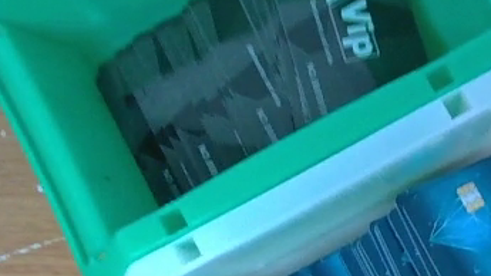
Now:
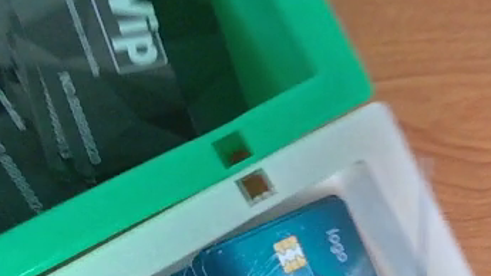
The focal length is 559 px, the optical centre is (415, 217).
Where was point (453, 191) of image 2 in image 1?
out of view
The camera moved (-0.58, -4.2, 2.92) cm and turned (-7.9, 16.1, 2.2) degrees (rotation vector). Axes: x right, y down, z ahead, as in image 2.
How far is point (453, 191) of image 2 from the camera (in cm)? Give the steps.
Match in image 1: out of view, so can't triangulate
Depth ≈ 22.1 cm
